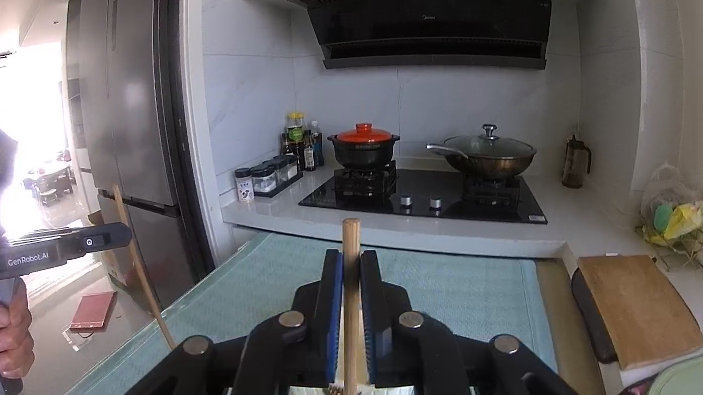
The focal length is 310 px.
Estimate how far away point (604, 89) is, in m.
0.738
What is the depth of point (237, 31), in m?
0.957
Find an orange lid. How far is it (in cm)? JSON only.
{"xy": [363, 135], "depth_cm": 100.8}
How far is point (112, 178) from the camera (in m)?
1.143
